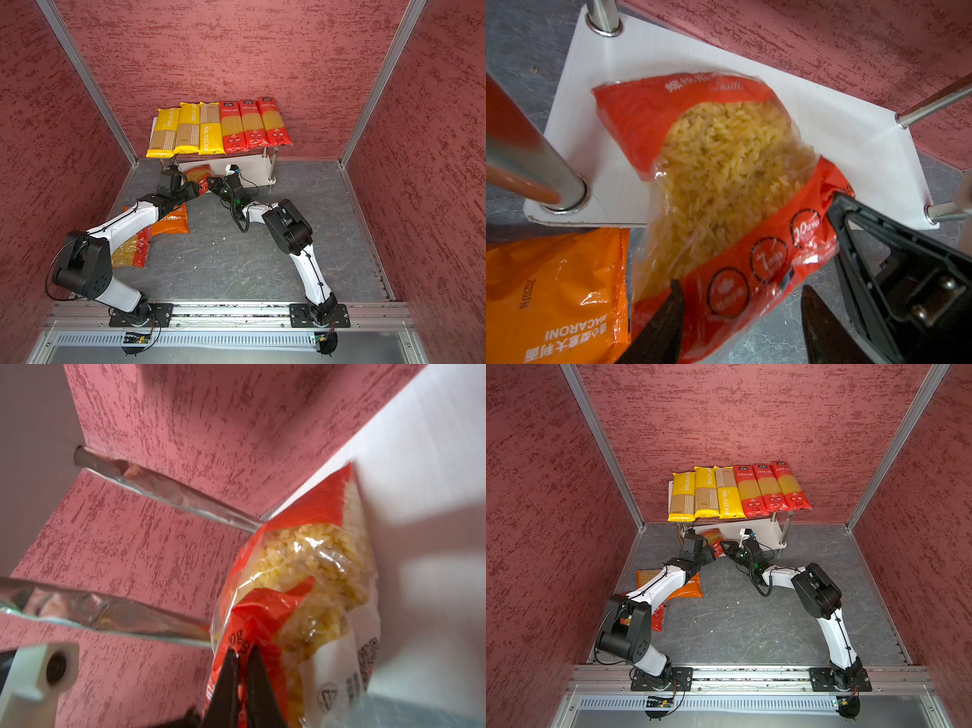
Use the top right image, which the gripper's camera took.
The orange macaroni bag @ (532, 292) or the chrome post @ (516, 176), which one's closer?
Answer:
chrome post
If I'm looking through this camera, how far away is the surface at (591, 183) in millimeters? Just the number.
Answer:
160
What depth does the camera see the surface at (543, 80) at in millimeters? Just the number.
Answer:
234
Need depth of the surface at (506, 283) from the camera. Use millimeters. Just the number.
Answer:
147
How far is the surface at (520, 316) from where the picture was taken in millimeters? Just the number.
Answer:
138
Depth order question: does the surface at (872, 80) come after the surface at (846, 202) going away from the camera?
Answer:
yes
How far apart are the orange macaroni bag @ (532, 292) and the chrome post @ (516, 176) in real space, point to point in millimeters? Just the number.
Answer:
96
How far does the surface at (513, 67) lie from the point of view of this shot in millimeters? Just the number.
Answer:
228
